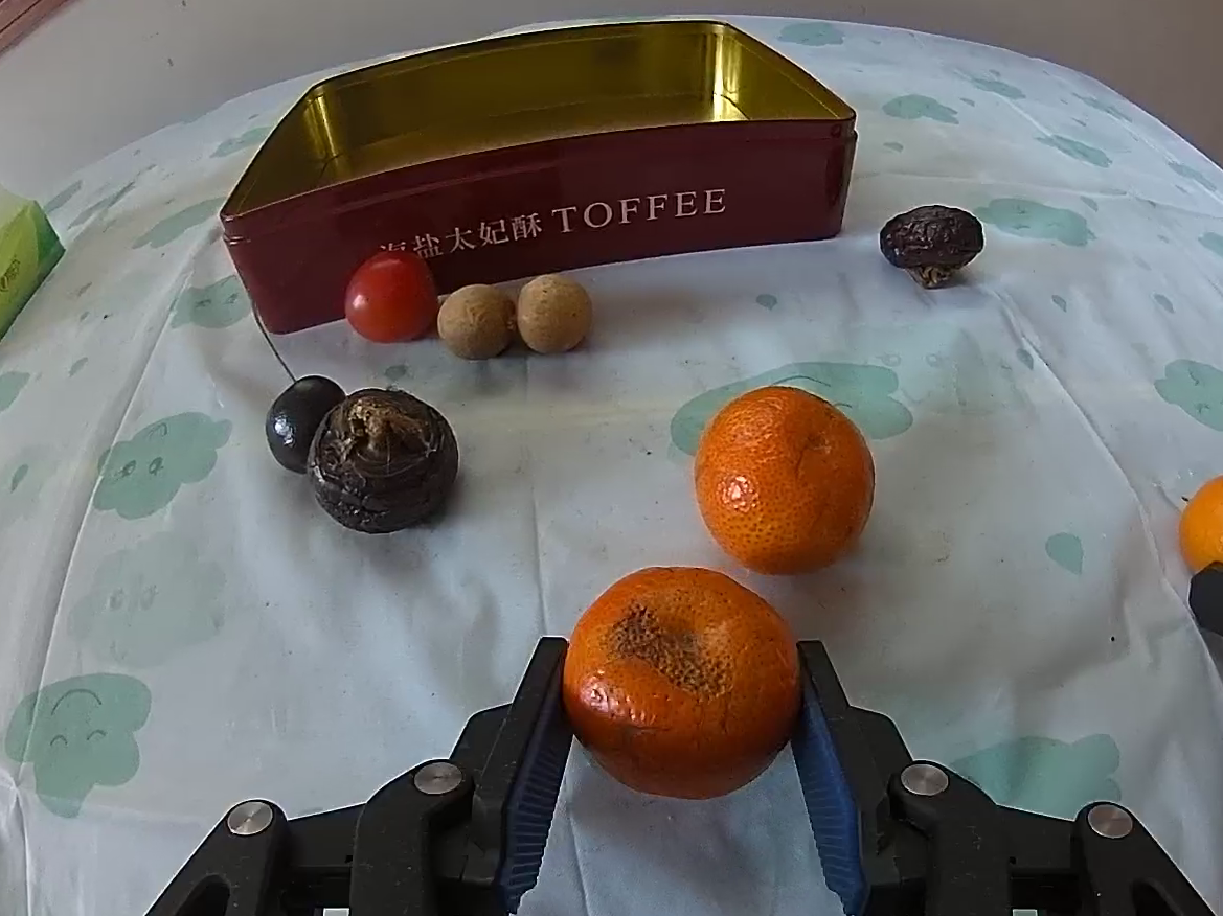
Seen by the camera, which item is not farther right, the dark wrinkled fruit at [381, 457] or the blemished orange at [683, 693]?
the dark wrinkled fruit

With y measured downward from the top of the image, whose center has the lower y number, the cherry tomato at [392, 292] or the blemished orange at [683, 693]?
the cherry tomato

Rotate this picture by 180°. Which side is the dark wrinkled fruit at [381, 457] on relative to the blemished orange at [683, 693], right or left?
right

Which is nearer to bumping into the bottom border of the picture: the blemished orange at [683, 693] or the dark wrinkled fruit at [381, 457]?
the blemished orange

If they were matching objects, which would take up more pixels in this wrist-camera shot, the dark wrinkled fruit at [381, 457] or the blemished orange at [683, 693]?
the blemished orange

